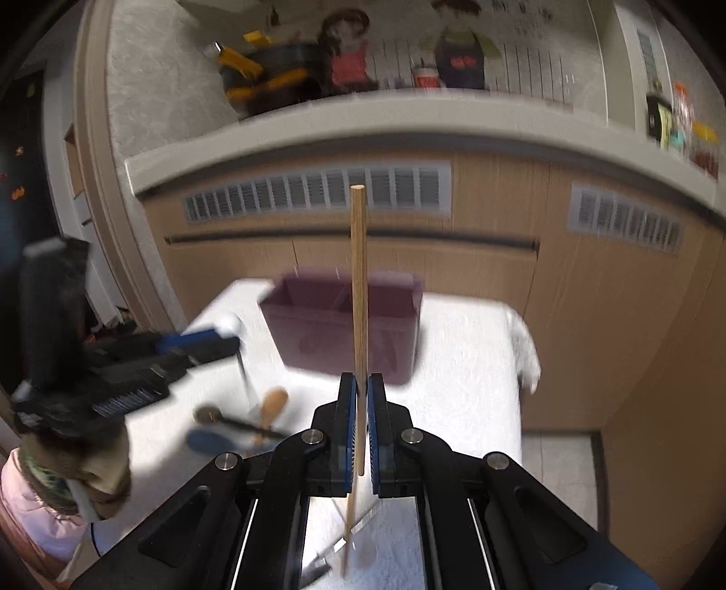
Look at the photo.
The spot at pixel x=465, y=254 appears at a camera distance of 0.428 m.
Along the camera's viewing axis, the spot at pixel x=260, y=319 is 0.472 m out.
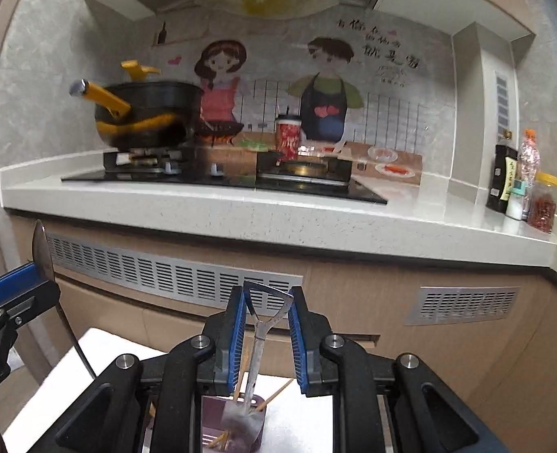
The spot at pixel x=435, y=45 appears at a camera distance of 0.649 m.
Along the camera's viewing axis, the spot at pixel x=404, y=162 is 0.816 m out.
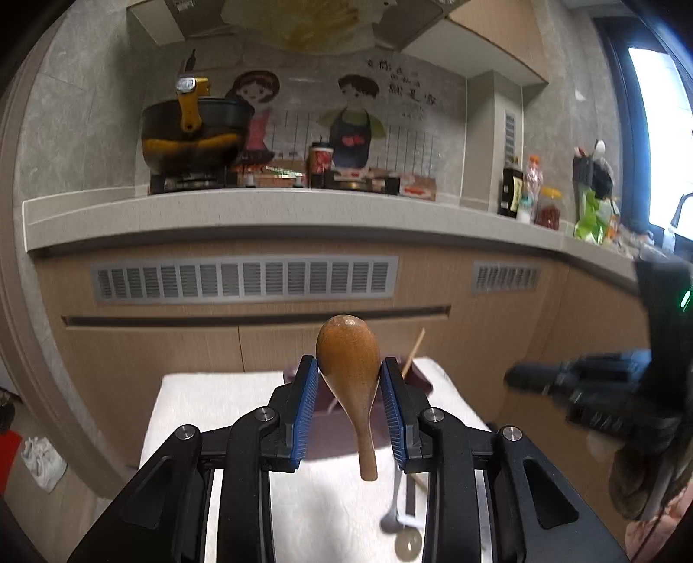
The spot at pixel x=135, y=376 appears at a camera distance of 0.415 m.
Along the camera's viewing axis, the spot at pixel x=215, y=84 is 0.661 m out.
